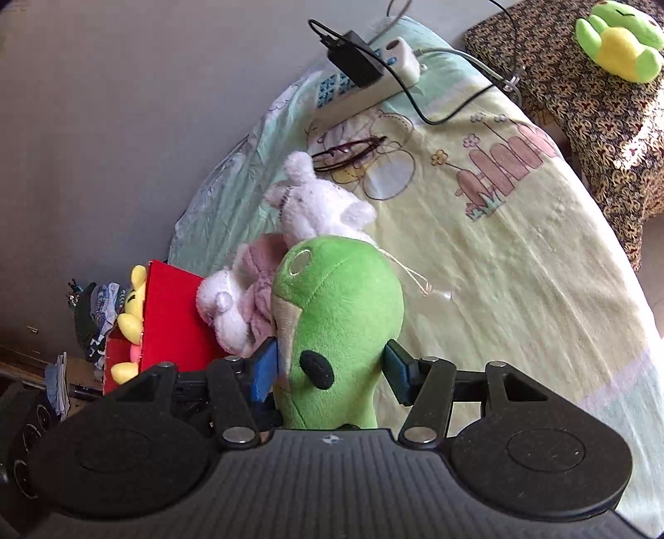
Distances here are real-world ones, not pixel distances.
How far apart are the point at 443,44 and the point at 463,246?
33.3cm

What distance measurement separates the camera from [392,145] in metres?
0.327

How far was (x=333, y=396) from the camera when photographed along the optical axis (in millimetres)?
125

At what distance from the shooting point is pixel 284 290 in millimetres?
137

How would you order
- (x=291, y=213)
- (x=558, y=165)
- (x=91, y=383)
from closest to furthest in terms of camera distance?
(x=558, y=165) < (x=291, y=213) < (x=91, y=383)

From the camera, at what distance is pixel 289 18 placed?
43.5cm

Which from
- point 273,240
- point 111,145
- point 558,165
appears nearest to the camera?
point 558,165

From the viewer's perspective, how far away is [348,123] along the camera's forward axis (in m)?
0.396

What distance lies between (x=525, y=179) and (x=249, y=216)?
0.412 m

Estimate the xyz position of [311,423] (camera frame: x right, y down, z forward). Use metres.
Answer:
(-0.009, 0.068, 0.126)

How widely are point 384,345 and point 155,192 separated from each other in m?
0.812

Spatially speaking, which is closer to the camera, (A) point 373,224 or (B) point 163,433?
(B) point 163,433

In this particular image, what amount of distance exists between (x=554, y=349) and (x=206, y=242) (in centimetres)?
59.5

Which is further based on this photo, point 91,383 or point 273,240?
point 91,383

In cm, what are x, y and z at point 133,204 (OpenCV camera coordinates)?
(-56.3, -18.7, 73.9)

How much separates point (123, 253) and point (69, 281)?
388 mm

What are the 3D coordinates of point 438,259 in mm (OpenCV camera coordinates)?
(89, -8, 247)

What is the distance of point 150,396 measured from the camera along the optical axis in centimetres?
7.1

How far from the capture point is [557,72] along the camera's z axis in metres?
0.317

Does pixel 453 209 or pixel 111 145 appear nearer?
pixel 453 209

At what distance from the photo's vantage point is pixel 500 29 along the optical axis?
0.408 metres

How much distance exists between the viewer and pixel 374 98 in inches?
14.18

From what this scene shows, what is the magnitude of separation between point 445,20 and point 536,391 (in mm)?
700
